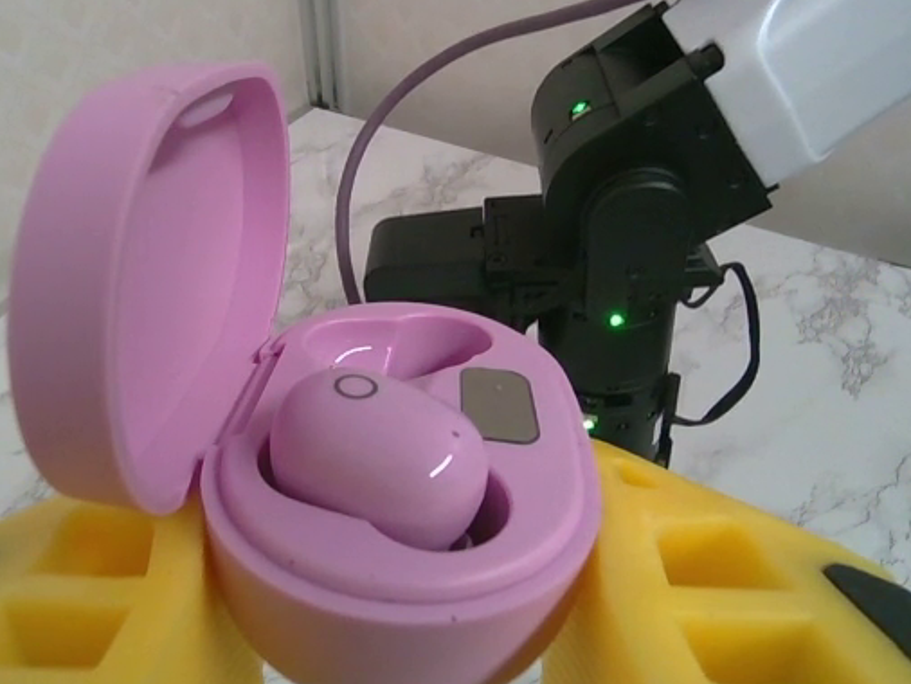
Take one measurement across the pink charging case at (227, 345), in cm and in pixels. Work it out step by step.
Physical size: about 5.8 cm
Edges: (44, 158), (534, 658)
Size in the image = sqrt((534 - 44)^2 + (658 - 158)^2) = 700 px
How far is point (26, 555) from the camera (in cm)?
6.3
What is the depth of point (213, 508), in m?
0.063
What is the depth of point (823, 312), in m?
0.559
